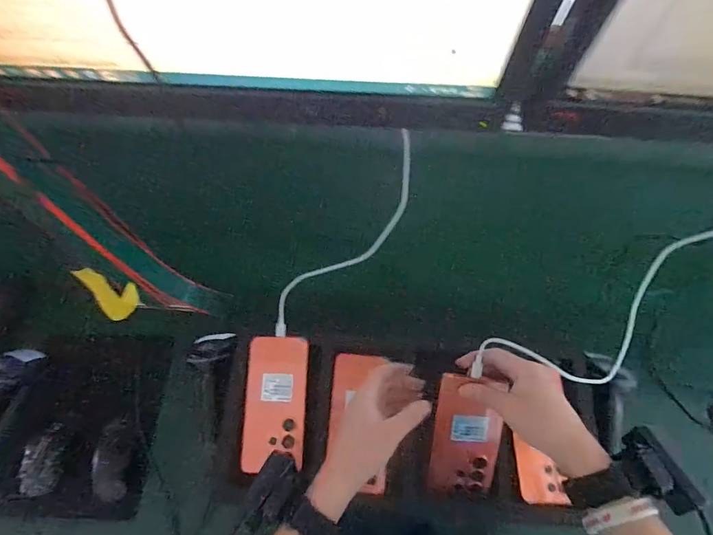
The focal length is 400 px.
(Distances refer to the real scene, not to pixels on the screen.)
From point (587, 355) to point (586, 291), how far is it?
0.296 feet

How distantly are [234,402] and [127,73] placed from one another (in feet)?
1.33

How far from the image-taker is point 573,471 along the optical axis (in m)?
0.36

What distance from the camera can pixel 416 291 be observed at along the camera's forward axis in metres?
0.58

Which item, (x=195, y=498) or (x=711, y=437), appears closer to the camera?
(x=195, y=498)

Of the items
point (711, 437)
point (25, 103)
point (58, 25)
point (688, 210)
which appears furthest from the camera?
point (711, 437)

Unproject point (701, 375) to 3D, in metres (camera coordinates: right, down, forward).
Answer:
(0.541, 0.170, 0.622)

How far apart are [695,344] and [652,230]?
26.7 centimetres

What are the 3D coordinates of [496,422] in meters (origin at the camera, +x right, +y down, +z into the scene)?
(0.163, 0.181, 0.463)

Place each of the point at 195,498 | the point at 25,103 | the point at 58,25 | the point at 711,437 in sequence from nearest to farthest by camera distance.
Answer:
1. the point at 58,25
2. the point at 25,103
3. the point at 195,498
4. the point at 711,437

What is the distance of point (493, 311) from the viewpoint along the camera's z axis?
58.4 centimetres

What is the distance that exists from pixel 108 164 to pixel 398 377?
0.43m

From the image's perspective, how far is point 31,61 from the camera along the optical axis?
259 mm

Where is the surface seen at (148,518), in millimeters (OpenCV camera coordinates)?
(-287, 346, 549)

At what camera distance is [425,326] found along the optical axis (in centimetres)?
58.0

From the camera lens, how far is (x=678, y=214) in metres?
0.47

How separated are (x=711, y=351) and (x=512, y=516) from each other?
415mm

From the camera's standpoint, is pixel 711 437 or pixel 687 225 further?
pixel 711 437

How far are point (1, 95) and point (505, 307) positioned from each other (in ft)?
2.00

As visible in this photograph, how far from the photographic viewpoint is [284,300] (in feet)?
1.83

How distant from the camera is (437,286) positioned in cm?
58.1

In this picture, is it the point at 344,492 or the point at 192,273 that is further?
the point at 192,273

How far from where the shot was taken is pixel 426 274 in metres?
0.58
